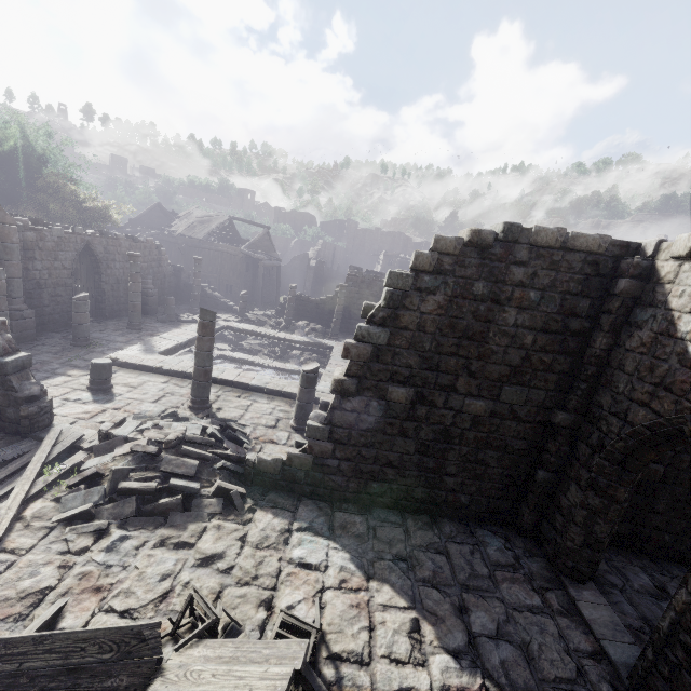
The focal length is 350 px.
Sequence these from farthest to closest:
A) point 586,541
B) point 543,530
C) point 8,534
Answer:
point 543,530 > point 586,541 > point 8,534

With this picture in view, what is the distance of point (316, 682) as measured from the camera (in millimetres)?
4344

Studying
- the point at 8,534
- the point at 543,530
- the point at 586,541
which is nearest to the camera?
the point at 8,534

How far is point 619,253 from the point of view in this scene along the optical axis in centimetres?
673

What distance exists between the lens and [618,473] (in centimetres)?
634

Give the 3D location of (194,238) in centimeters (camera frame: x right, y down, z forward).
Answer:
(-1524, -1087, 3497)

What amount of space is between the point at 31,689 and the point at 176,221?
39.4 metres

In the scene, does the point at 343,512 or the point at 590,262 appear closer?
the point at 590,262

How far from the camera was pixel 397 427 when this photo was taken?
7961mm

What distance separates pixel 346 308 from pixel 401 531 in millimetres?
20627

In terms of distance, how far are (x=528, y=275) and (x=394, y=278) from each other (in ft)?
8.78

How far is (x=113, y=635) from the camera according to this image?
437 cm

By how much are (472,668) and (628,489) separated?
13.8 feet

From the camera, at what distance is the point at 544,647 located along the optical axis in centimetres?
579

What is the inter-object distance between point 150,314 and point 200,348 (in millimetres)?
14257

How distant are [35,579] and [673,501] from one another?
42.1ft

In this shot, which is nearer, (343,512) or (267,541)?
(267,541)

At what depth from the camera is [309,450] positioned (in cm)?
810

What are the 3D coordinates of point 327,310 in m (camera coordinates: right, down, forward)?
(-1.40, -2.76, 27.19)

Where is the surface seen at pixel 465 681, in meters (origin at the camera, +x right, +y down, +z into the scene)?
(1.78, 4.98, 5.11)

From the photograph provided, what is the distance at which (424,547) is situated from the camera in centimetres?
745

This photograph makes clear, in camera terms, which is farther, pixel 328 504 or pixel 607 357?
pixel 328 504

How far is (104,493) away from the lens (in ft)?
22.8
